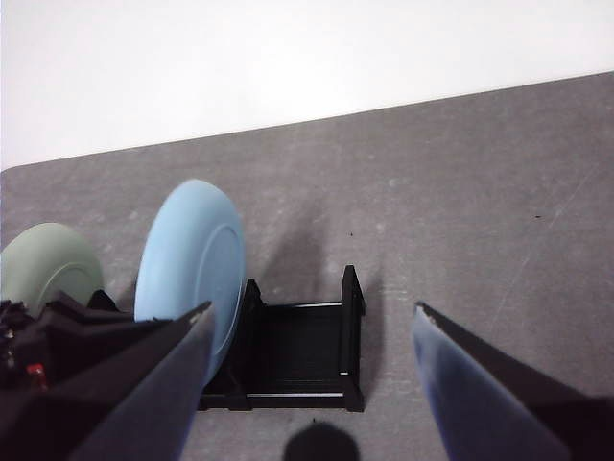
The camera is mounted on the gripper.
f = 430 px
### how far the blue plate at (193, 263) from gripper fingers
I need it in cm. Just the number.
19.5

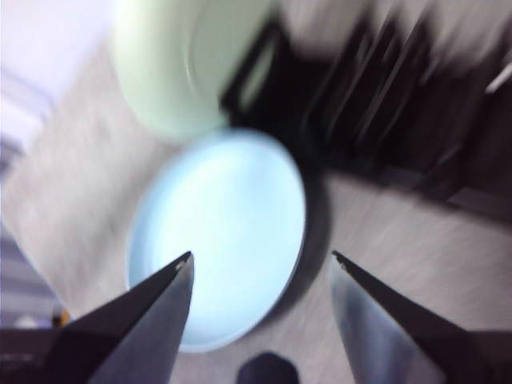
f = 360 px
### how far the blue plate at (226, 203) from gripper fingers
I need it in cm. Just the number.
22.9

